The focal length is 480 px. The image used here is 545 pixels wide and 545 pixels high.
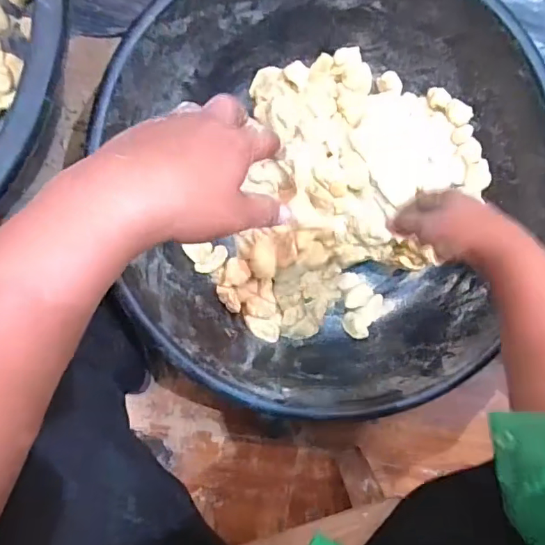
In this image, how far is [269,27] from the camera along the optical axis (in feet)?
2.152

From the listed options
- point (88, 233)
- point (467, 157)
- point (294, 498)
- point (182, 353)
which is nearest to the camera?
point (88, 233)

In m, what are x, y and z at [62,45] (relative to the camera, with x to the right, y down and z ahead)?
(-0.184, -0.199, 0.455)

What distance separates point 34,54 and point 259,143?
0.272 meters

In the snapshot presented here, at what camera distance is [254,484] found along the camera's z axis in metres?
0.722

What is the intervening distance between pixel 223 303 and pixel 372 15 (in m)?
0.438

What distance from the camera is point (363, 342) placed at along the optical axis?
0.691 meters

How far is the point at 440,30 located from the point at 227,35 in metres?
0.273

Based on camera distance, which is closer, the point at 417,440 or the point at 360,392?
the point at 360,392

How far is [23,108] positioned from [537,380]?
18.99 inches

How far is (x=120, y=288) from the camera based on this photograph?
553mm

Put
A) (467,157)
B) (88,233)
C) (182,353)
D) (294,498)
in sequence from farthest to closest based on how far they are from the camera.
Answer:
(294,498), (467,157), (182,353), (88,233)

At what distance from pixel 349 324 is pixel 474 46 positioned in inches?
15.76

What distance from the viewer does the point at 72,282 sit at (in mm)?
220

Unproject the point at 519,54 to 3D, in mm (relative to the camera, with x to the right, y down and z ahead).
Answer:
(292, -256, 560)

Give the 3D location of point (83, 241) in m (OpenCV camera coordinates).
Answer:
(-0.084, -0.013, 0.221)

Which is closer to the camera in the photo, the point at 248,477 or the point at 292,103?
the point at 292,103

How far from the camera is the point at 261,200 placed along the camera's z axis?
298 mm

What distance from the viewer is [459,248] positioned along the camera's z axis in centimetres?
38.3

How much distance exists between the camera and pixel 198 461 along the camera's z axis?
71.3 cm

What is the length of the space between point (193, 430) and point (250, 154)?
54.1cm

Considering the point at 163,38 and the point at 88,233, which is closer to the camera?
the point at 88,233

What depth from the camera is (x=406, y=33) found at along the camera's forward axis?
649 mm
